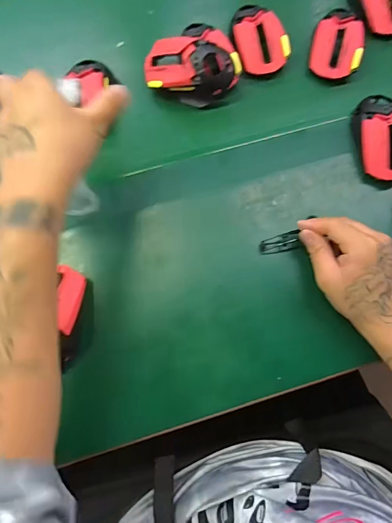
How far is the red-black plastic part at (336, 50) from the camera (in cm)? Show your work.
Endpoints: (336, 10), (336, 82)
Physical size ≈ 9.8 cm
Apparent size = 82 - 10 = 72 px
Focal length ≈ 370 px
Distance = focal length · physical size / apparent size = 370 · 9.8 / 72 = 50.4 cm
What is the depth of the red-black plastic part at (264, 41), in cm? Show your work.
Endpoints: (257, 5), (257, 77)
Physical size ≈ 9.8 cm
Apparent size = 77 - 5 = 72 px
Distance = focal length · physical size / apparent size = 370 · 9.8 / 72 = 50.4 cm
